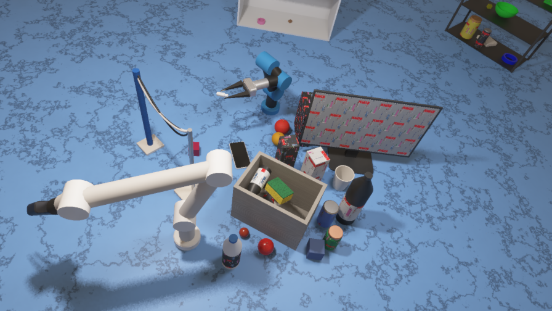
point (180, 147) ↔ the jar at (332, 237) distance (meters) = 0.80
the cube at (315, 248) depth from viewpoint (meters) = 1.41
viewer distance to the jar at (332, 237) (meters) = 1.40
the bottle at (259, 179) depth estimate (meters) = 1.42
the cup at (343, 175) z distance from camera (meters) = 1.68
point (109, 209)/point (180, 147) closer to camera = point (109, 209)
